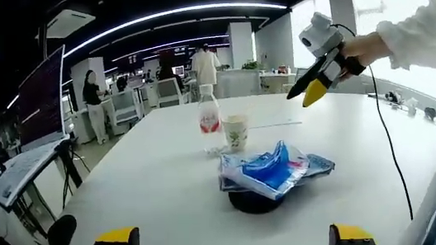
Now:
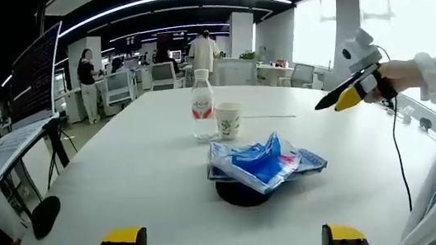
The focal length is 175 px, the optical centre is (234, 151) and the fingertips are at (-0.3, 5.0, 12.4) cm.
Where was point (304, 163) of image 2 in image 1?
[312, 167]
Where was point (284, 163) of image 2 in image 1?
[293, 169]
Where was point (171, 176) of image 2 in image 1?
[184, 190]
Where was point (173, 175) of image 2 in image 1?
[186, 188]
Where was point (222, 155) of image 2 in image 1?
[232, 166]
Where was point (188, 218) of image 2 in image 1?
[202, 229]
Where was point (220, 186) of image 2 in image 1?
[232, 196]
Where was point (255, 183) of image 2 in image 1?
[266, 190]
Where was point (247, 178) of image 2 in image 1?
[257, 186]
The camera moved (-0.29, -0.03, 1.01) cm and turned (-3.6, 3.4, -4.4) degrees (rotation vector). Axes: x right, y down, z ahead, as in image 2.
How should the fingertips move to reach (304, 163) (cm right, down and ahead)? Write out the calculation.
Match in image 1: (312, 167)
Lens distortion: small
Corrected for the turn = (312, 167) rotated by (3.6, -3.4, 4.4) degrees = (299, 161)
Disparity in x = 299 - 304 = -5 px, too small to triangulate
Estimated depth ≈ 30.4 cm
Right of the camera ≈ 12.9 cm
Down from the camera ≈ 2.2 cm
Offset = (right, down, depth) - fingertips = (12.9, 2.2, 30.4) - (-0.3, 5.0, 12.4) = (13.2, -2.8, 18.0) cm
Between the fingers? no
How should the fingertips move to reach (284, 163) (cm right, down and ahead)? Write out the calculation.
Match in image 1: (293, 169)
Lens distortion: small
Corrected for the turn = (293, 169) rotated by (3.6, -3.4, 4.4) degrees = (280, 162)
Disparity in x = 280 - 284 = -4 px, too small to triangulate
Estimated depth ≈ 28.0 cm
Right of the camera ≈ 8.3 cm
Down from the camera ≈ 2.0 cm
Offset = (right, down, depth) - fingertips = (8.3, 2.0, 28.0) - (-0.3, 5.0, 12.4) = (8.6, -3.0, 15.6) cm
Between the fingers? no
